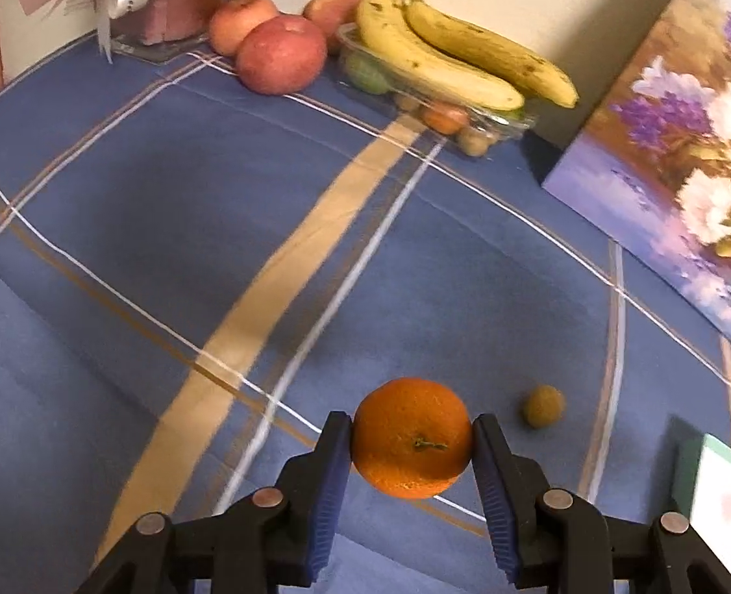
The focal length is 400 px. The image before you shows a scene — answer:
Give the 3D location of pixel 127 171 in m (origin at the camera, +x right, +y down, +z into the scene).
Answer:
(-0.165, -0.087, 0.230)

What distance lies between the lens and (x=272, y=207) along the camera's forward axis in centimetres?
24.3

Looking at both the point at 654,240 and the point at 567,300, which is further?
the point at 654,240

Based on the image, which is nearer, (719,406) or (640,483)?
(640,483)

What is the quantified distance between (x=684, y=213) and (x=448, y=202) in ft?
0.80

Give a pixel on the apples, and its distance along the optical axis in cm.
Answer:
[280,52], 27.0 cm

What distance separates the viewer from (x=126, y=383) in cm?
16.9

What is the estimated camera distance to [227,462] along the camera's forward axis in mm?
165

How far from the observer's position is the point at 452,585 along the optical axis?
0.16m

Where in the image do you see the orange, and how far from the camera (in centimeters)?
[411, 437], 10.2 centimeters

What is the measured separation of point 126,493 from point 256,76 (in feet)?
0.99

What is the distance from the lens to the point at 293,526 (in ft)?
0.22

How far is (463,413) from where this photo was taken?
109 mm

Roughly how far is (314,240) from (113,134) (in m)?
0.19

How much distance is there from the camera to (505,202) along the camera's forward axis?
0.31m

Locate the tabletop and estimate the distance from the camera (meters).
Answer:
(75, 263), 0.189 meters

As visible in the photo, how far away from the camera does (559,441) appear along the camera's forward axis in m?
0.21

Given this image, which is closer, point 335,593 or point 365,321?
point 335,593

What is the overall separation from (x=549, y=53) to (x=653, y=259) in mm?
238

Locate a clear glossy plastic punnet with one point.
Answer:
(484, 123)

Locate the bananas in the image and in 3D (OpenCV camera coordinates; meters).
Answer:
(453, 49), at (0.072, -0.222, 0.299)

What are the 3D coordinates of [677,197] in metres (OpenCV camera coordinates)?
(0.289, -0.099, 0.281)
